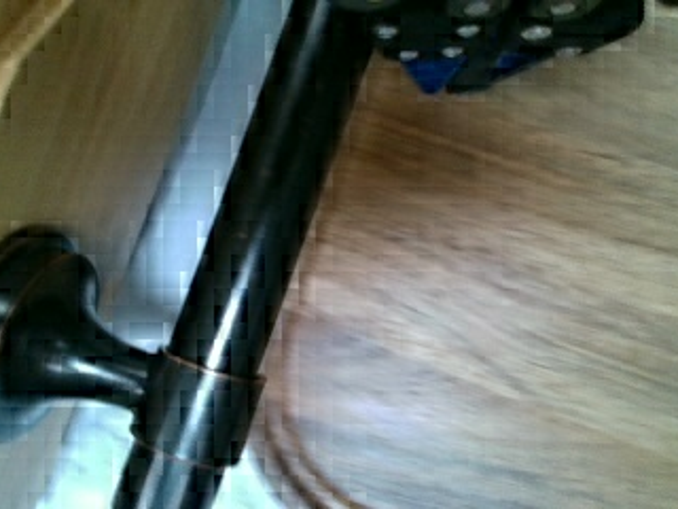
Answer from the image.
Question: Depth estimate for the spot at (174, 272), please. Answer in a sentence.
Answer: The spot at (174, 272) sits about 8.5 inches away.

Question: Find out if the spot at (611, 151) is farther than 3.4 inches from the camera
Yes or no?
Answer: yes

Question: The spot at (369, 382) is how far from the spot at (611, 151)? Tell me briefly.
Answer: roughly 4.2 inches

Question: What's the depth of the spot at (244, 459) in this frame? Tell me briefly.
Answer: 8.3 inches, roughly.

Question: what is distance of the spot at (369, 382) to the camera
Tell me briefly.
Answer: Estimated at 8.3 inches.

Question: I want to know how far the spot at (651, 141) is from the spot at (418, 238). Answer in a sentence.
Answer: That's roughly 3.1 inches.

